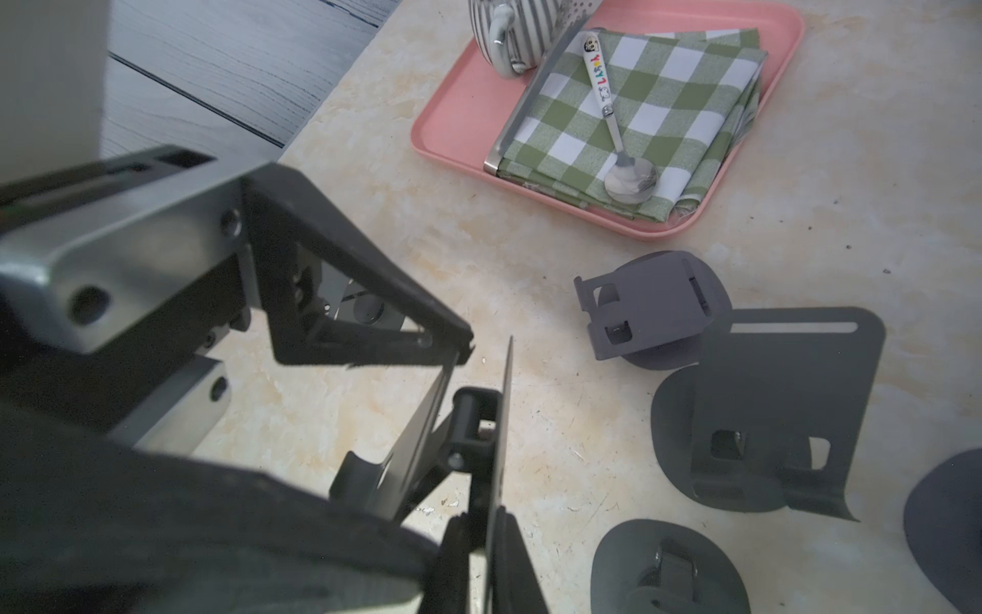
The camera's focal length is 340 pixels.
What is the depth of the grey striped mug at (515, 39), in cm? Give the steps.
Real size ≈ 7.5 cm
Edge pixels: (475, 39), (552, 39)
Size in the image = 552 - 475 = 77 px
Distance = focal length × real size / size in the image = 340 × 7.5 / 77 = 33.1 cm
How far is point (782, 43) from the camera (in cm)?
27.8
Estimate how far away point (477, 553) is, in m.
0.09
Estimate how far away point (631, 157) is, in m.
0.28
